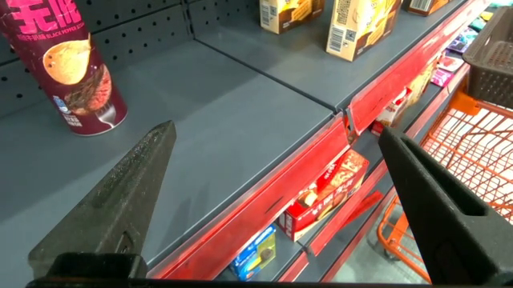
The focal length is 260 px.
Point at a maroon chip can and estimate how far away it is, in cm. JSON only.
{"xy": [72, 72], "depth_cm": 23.7}
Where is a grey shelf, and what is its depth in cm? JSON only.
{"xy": [240, 120], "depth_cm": 28.3}
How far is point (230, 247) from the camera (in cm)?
23.5
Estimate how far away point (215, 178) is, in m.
0.23
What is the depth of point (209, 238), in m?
0.21
